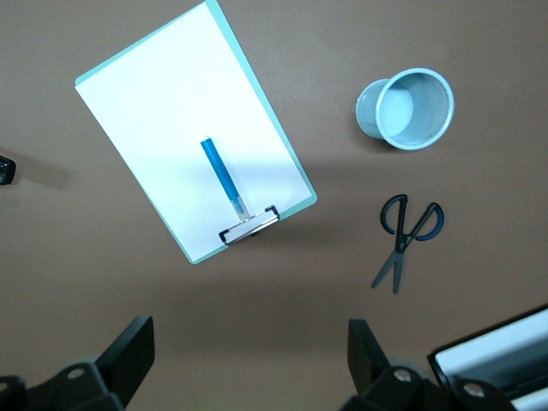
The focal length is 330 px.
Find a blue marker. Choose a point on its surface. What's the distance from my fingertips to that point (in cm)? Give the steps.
Where the fingertips would meet: at (254, 327), depth ≈ 16.4 cm
Blue marker: at (208, 145), depth ≈ 46.2 cm
Ahead = object depth − fingertip depth = 46.2 − 16.4 = 29.8 cm
Right of the fingertips ≈ -8.3 cm
Down from the fingertips ≈ -14.5 cm
Straight-line distance = √(ahead² + right² + down²) = √(29.8² + (-8.3)² + (-14.5)²) = 34.2 cm
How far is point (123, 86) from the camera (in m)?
0.45
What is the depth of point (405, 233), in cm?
51.5
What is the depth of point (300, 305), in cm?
54.5
